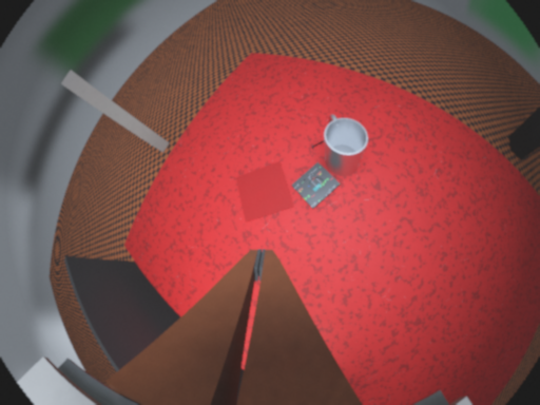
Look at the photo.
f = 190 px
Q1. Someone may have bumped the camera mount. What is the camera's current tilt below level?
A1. 69°

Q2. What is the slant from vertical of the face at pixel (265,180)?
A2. 90°

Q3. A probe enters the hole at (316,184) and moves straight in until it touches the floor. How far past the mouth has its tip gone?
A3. 0.6 cm

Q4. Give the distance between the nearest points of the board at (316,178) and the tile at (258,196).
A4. 0.8 cm

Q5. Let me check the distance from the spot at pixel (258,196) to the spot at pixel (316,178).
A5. 12.6 cm

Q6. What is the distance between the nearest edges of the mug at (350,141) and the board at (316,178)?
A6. 0.8 cm

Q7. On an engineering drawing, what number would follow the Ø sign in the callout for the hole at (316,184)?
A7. 3.3 cm

